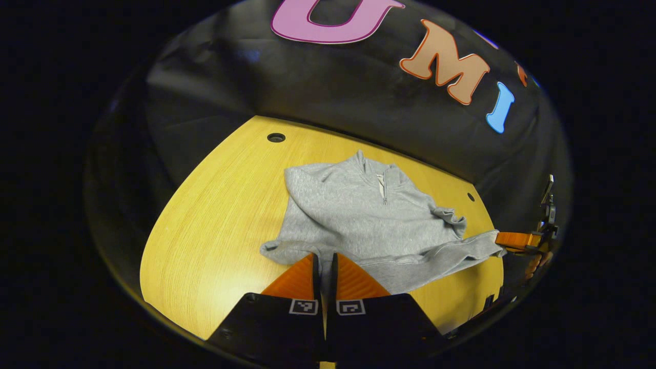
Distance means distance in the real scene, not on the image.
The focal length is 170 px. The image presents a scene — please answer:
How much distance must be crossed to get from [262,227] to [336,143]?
14.69 inches

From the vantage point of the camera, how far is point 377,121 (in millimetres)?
428

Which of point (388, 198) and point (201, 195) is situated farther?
point (388, 198)

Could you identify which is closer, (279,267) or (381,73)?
(279,267)

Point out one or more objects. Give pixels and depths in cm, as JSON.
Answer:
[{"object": "black cloth wall", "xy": [333, 87], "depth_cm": 33.6}, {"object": "yellow wooden table", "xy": [215, 215], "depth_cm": 24.4}, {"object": "grey zip-neck sweatshirt", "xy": [359, 215], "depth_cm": 27.8}]

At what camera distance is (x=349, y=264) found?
0.379 feet

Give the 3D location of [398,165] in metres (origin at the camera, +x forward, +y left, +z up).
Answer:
(0.520, -0.240, 0.082)

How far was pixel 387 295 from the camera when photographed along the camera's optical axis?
0.238ft

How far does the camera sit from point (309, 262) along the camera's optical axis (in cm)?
11.7

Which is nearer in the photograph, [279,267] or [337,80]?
[279,267]

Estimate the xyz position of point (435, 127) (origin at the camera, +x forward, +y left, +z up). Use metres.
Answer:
(0.406, -0.340, 0.210)

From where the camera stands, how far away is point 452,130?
0.401m

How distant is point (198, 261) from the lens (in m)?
0.176

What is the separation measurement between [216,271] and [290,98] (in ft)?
1.543

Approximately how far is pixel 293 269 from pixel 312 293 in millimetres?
33

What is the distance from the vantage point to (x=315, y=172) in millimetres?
370

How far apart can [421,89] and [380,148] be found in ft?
0.960

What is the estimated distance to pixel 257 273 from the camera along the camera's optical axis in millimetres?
200
